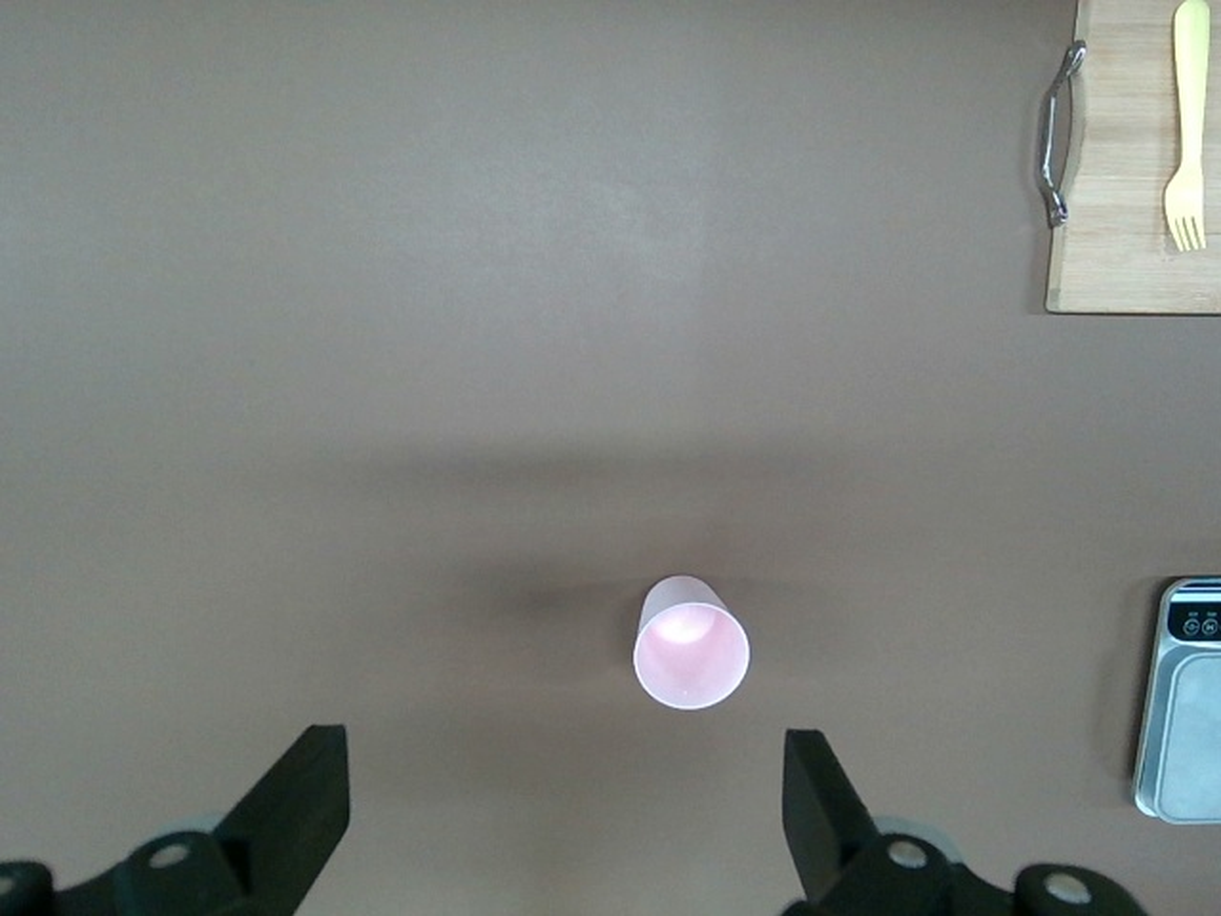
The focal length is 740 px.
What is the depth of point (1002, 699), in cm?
59.3
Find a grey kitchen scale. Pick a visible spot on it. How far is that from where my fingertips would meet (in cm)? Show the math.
Where the fingertips would meet: pixel (570, 746), depth ≈ 16.4 cm
Grey kitchen scale: pixel (1176, 783), depth ≈ 57.6 cm
Forward = object depth − fingertip depth = 57.6 − 16.4 = 41.2 cm
Right of the fingertips ≈ 45.0 cm
Down from the fingertips ≈ 18.7 cm
Total distance = √(forward² + right² + down²) = √(41.2² + 45.0² + 18.7²) = 63.8 cm
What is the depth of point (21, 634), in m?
0.552
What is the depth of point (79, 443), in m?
0.527
